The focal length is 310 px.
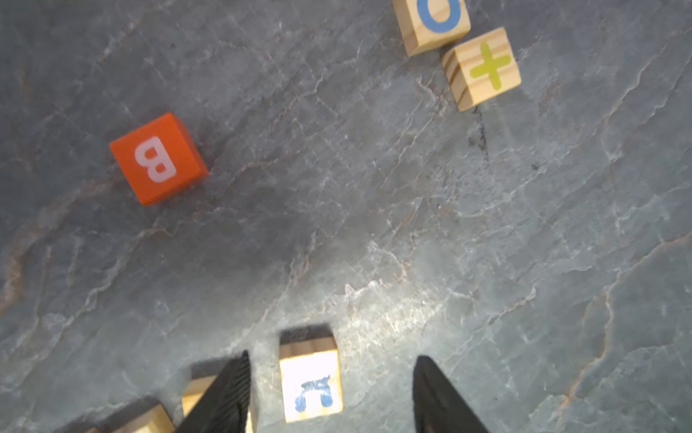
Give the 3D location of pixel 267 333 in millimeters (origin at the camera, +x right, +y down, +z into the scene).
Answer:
(-42, 57, 158)

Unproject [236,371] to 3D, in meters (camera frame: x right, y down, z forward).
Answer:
(-0.031, 0.040, 0.085)

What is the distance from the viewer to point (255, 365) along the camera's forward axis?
158 mm

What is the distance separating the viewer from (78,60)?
0.131 meters

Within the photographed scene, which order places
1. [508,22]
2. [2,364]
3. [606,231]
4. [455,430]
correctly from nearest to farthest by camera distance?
[455,430]
[2,364]
[508,22]
[606,231]

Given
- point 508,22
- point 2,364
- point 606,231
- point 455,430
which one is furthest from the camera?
point 606,231

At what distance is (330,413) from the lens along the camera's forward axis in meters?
0.159

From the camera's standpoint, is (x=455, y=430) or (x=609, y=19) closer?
(x=455, y=430)

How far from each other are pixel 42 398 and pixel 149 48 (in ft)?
0.540

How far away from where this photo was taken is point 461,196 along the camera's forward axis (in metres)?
0.177

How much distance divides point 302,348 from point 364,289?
43 mm

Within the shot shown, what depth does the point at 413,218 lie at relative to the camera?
0.172 metres

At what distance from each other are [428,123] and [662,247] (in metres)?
0.170

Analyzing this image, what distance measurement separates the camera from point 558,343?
19.6 cm

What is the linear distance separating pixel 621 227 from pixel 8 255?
332 mm

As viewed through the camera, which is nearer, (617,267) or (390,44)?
(390,44)

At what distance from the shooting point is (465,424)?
7.2 centimetres

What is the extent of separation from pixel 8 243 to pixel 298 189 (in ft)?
0.450

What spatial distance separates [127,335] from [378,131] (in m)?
0.160

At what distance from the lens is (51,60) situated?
5.05 inches

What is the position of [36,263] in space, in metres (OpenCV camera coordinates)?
(-0.146, 0.021, 0.132)

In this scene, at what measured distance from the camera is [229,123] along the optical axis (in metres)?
0.148
